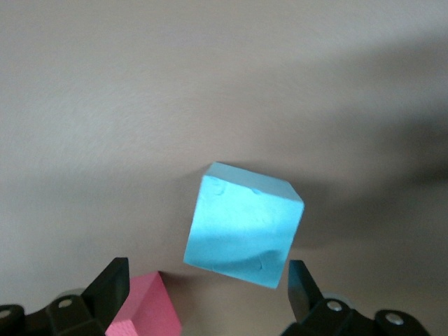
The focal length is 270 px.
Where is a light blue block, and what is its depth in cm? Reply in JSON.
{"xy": [248, 213], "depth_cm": 15.6}
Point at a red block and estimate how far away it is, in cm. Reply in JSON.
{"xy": [147, 314], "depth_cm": 20.0}
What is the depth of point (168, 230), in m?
0.229
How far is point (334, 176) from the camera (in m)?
0.210
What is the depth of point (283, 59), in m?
0.197
